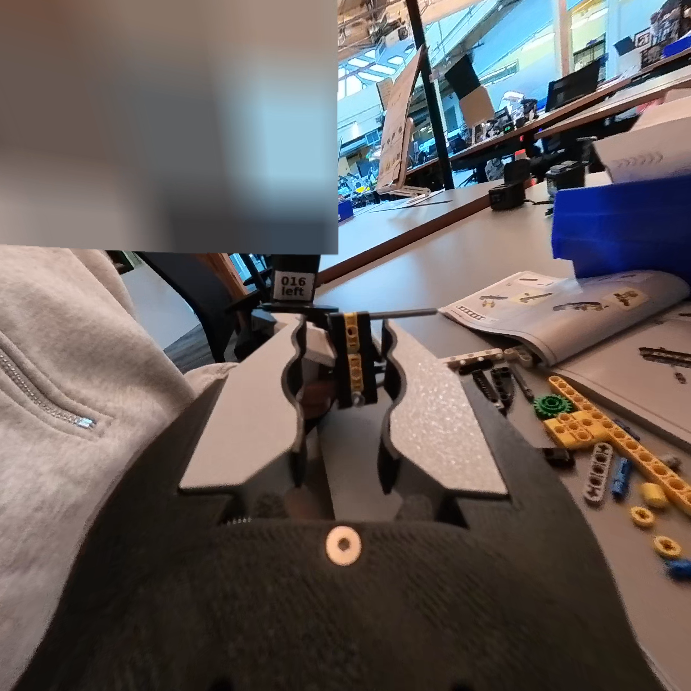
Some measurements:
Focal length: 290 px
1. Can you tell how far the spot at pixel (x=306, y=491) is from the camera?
23.3 centimeters from the camera.
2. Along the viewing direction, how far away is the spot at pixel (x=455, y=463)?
It's roughly 6.8 centimeters from the lens.
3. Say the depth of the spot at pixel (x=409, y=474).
I'd estimate 6.9 centimeters.
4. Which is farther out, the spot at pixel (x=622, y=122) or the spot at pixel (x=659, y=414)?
The spot at pixel (x=622, y=122), I'd say.
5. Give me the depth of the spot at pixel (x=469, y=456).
That's 6.9 centimeters.
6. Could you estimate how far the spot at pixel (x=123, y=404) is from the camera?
Estimated at 19.0 centimeters.
